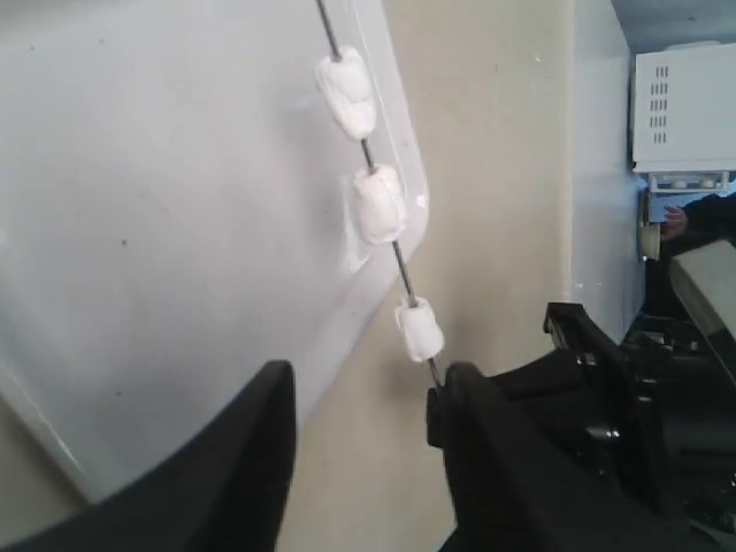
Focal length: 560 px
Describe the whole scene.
A black gripper on the right holds a thin skewer threaded with three soft-looking white pieces, which reaches over a white tray on a pale beige surface. Two dark, blurry gripper fingers stick up from the bottom of the view. In the upper right background there is a white boxy appliance with vent slots, and part of a person's hand and dark sleeve can be seen below it.

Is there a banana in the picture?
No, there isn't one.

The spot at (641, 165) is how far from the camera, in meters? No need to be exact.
Somewhere near 1.53 m.

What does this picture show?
A thin skewer with three white, marshmallow-like pieces on it is held by a black robot gripper beside a white tray, with another gripper's dark fingers in the foreground.

